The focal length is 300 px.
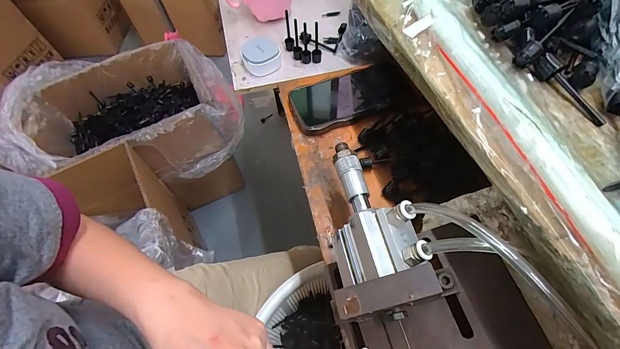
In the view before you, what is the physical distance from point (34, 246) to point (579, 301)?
14.65 inches

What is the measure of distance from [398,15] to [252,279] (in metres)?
0.416

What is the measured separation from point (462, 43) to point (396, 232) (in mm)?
159

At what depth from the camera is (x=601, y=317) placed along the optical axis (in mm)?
155

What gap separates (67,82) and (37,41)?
2.728ft

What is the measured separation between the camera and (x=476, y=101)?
0.218 meters

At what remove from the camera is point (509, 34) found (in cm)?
24.1

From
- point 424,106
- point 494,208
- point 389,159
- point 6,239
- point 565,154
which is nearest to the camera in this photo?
point 565,154

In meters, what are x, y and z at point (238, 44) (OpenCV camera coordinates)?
(-0.115, -0.210, 0.487)

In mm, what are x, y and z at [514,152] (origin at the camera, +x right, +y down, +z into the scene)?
(130, -14, 193)

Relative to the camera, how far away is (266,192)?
49.98 inches

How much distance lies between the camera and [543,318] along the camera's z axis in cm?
23.8

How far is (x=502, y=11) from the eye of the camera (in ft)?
0.777

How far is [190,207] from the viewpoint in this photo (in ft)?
3.650

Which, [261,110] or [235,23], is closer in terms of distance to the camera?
[235,23]

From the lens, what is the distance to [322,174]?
36.8cm

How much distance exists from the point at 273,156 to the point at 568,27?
3.596ft

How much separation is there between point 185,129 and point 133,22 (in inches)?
44.97

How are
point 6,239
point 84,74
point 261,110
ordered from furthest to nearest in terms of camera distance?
point 261,110, point 84,74, point 6,239

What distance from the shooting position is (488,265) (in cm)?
24.7

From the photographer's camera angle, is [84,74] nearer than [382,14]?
No

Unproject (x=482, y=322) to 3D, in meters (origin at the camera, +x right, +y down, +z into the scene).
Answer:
(0.136, 0.116, 0.238)

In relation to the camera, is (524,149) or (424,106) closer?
(524,149)
